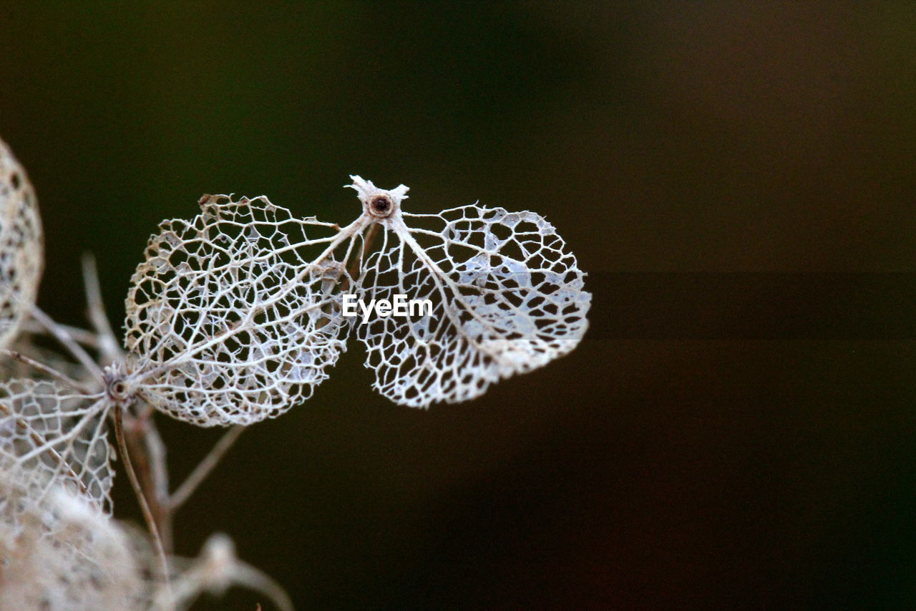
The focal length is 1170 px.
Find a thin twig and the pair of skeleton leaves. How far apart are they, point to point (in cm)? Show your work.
Thin twig: at (140, 496), depth ~ 8.6 cm
Pair of skeleton leaves: at (293, 323), depth ~ 8.9 cm
Offset across the image ~ 1.7 cm
Depth offset = 8.9 - 8.6 = 0.3 cm
Distance = sqrt(offset across the image**2 + depth offset**2) = sqrt(1.7**2 + 0.3**2) = 1.7 cm
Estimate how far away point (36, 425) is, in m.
0.090
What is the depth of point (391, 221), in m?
0.089
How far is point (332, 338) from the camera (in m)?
0.088
